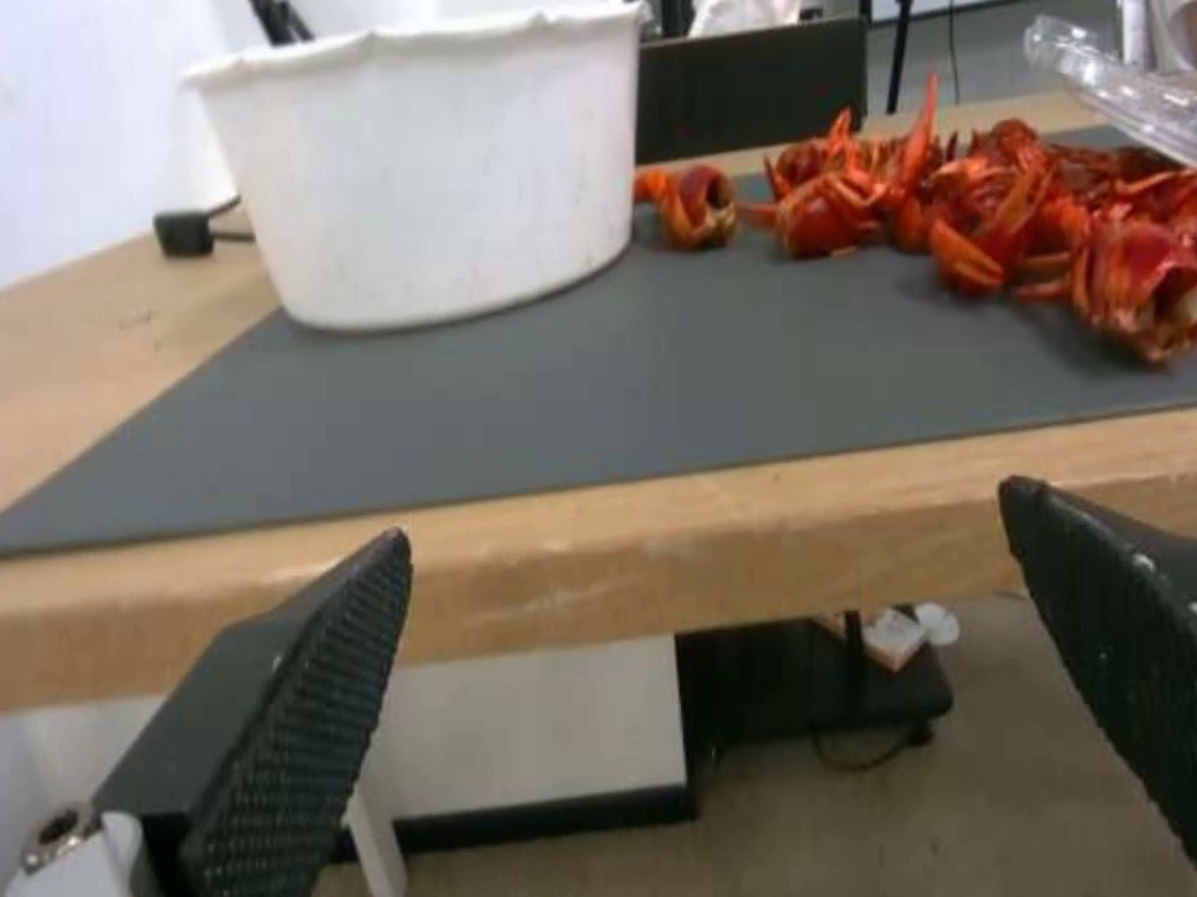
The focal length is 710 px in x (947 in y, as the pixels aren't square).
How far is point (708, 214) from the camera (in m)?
0.34
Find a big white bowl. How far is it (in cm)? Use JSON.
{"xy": [434, 171], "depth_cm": 28.0}
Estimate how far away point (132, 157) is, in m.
0.75
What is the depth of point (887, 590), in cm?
15.8
